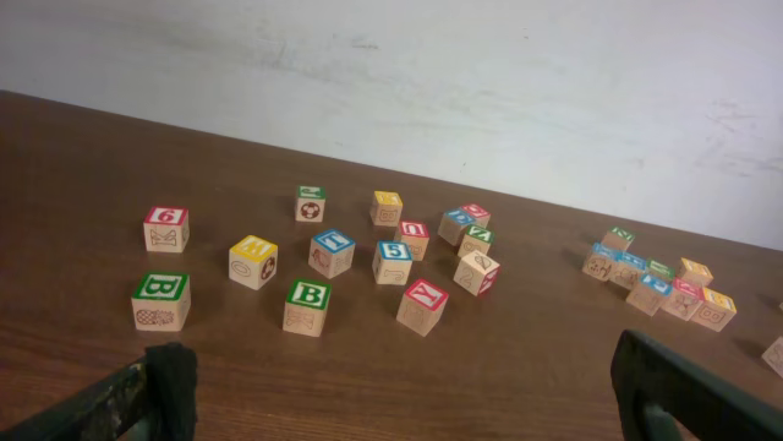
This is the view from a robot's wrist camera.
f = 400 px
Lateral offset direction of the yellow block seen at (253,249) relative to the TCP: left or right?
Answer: Left.
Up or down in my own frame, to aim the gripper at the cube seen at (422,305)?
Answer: Down.
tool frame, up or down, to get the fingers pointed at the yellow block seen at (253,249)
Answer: Down.
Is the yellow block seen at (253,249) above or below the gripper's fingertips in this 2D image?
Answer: Above.
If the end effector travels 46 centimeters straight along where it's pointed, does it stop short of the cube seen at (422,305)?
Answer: Nope.
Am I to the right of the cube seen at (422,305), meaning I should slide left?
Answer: Nope.
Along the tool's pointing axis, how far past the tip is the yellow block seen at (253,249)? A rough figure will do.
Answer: 22 centimeters.
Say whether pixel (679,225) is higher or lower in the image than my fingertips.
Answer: Higher.
